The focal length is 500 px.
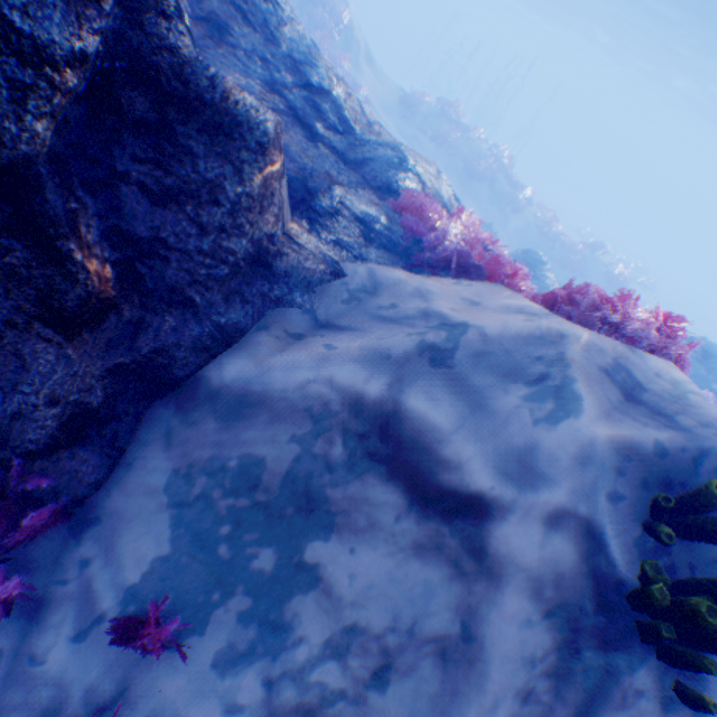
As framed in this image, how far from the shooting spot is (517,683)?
3057 millimetres

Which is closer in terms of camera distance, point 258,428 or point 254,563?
point 254,563

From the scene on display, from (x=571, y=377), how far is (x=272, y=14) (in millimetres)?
5432

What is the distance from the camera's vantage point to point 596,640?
10.3 feet

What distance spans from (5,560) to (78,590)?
20.1 inches

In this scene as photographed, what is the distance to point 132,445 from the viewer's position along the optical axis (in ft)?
12.0

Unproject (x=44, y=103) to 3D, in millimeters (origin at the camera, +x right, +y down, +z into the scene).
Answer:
(-1477, -1196, 2286)

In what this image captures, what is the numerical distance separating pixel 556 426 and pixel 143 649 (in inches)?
121

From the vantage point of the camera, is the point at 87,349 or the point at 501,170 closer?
the point at 87,349

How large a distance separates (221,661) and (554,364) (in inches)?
121

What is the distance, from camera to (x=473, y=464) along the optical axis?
3.49 meters

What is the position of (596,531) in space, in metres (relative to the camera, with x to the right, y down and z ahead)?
(1.57, 1.14, 3.35)

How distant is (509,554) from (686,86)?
5196 cm

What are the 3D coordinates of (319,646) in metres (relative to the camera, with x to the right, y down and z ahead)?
(-0.25, 1.80, 3.11)

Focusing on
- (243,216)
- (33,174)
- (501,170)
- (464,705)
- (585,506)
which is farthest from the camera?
(501,170)

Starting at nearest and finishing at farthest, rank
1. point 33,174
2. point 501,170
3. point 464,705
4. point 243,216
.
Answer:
point 33,174, point 464,705, point 243,216, point 501,170

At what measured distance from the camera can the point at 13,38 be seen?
2178 millimetres

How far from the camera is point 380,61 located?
259 feet

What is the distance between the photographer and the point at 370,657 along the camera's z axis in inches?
122

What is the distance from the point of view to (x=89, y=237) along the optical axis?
2943 millimetres

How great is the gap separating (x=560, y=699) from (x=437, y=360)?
7.48 ft

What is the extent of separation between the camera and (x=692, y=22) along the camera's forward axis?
93.5 feet

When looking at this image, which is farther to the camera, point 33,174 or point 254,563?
point 254,563
